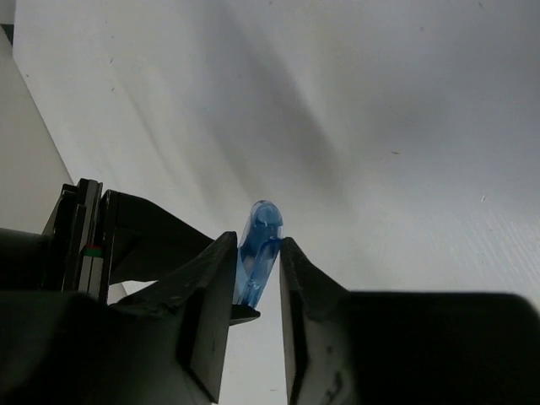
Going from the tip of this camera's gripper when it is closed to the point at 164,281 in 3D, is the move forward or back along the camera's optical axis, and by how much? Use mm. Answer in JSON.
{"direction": "back", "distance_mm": 59}

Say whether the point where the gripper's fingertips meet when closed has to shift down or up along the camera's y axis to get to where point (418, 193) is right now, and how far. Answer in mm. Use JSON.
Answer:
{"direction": "up", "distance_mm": 24}

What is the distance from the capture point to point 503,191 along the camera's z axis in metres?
0.185

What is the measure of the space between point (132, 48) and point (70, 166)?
35.2cm

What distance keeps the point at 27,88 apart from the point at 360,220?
2.418ft

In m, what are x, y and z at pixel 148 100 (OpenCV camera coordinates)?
(-0.144, -0.124, 0.389)

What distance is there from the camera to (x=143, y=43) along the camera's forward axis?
36.3 centimetres

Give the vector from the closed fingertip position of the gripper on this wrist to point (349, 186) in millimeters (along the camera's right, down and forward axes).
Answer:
(66, -31, 99)

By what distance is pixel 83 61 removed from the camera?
0.470 metres

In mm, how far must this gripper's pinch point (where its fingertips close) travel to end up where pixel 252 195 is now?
173

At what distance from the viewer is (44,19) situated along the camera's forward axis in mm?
514

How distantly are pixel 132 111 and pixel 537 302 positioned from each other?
0.439 meters

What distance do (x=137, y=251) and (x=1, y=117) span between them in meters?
0.658

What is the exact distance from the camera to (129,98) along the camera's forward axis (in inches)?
16.39

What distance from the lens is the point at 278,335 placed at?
0.360 meters

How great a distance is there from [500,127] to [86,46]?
0.497m

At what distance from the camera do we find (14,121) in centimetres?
62.8

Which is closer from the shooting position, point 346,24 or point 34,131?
point 346,24

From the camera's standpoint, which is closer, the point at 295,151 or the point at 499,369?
the point at 499,369

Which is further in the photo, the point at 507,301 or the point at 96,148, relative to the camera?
the point at 96,148

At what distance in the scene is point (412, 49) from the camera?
7.64 inches

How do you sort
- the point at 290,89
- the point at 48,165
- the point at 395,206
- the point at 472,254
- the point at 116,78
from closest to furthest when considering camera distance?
the point at 472,254 → the point at 395,206 → the point at 290,89 → the point at 116,78 → the point at 48,165

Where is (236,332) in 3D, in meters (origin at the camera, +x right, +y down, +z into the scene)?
(-0.042, 0.160, 0.415)

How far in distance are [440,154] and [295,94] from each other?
0.374 ft

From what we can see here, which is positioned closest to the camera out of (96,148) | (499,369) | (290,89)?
(499,369)

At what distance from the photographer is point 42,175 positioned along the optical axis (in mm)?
625

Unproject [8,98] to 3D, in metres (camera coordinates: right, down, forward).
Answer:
(-0.508, -0.209, 0.638)
